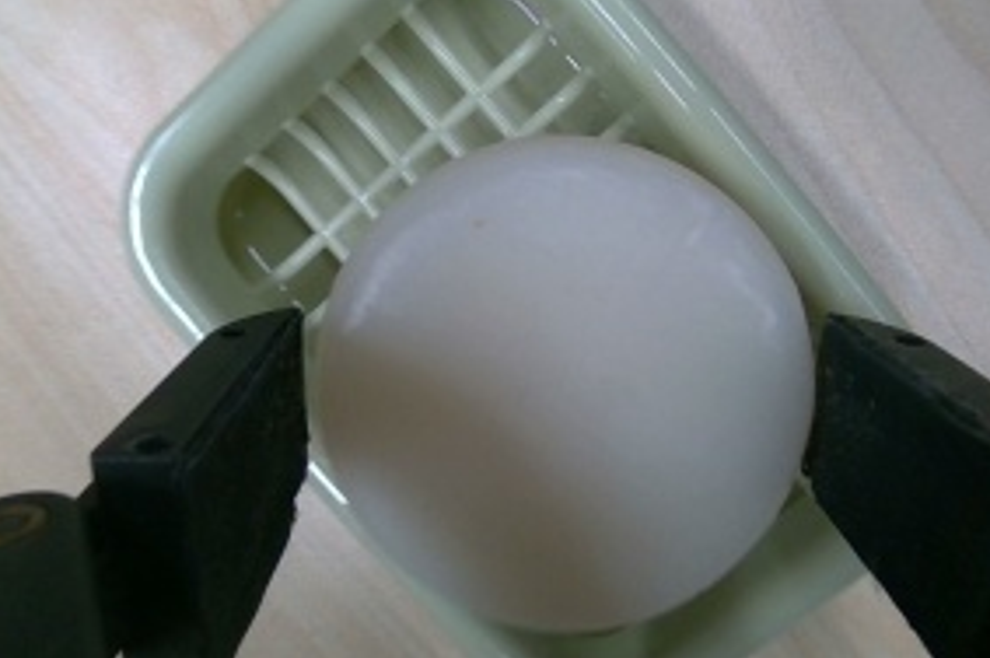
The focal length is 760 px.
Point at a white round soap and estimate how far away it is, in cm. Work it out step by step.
Position in the image: (561, 383)
Edges: (316, 383), (809, 383)
Size in pixels = 809 - 316 = 493 px
Physical size ≈ 5.0 cm
Distance = focal length * physical size / size in pixels = 760 * 5.0 / 493 = 7.7 cm
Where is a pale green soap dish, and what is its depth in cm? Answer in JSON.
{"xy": [463, 36], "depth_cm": 12.4}
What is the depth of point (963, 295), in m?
0.136
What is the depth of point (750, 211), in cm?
11.1
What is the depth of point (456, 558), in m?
0.077
